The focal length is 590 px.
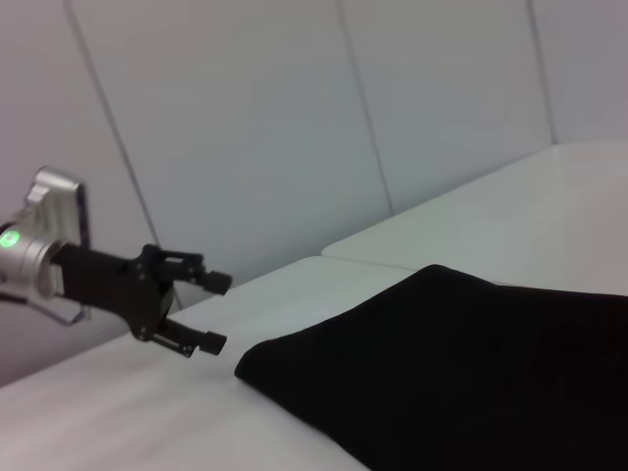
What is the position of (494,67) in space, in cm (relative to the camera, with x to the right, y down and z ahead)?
(31.8, -31.1, 109.5)

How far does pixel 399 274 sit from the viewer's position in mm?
714

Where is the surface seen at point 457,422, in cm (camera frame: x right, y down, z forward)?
(9.1, 12.3, 39.6)

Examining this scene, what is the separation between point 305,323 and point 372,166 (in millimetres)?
437

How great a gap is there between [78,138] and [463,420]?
0.630 m

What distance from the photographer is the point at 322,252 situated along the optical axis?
90.5cm

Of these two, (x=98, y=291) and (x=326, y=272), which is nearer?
(x=98, y=291)

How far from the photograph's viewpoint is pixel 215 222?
89.5 cm

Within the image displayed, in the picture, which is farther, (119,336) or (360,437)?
(119,336)

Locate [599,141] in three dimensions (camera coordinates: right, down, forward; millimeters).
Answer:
(513, -176, 1105)

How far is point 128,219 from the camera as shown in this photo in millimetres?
838

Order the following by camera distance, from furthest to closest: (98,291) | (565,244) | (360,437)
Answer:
(565,244)
(98,291)
(360,437)

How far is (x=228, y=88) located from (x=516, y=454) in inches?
26.79

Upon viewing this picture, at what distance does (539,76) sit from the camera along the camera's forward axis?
114.4 centimetres

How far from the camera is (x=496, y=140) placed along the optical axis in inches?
44.04

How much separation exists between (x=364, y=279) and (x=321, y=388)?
0.262 meters

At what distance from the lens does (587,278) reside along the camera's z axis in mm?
556

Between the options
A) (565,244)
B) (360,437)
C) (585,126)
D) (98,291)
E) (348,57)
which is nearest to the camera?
(360,437)

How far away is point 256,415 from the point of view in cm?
47.4

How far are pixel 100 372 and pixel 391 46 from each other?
67.6 centimetres

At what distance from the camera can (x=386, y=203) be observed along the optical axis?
102.8 cm

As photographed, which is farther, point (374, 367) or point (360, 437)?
point (374, 367)

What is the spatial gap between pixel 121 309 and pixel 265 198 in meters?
0.457
